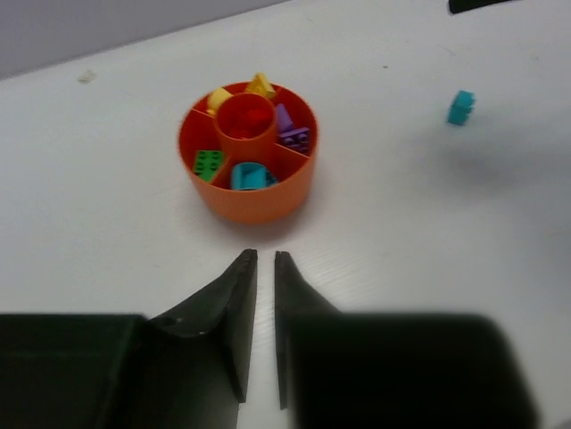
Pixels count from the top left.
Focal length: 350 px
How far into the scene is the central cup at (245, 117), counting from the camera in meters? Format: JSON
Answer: {"result_m": 0.37}
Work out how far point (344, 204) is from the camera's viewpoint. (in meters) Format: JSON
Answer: {"result_m": 0.43}
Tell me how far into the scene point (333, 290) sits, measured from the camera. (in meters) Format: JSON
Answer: {"result_m": 0.39}
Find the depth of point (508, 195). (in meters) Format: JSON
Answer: {"result_m": 0.43}
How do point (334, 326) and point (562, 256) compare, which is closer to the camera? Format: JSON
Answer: {"result": "point (334, 326)"}
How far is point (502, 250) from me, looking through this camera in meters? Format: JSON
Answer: {"result_m": 0.40}
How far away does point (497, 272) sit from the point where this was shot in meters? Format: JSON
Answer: {"result_m": 0.39}
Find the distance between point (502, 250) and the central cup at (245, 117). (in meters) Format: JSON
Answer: {"result_m": 0.33}
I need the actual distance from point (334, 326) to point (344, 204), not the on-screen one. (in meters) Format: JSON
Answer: {"result_m": 0.41}
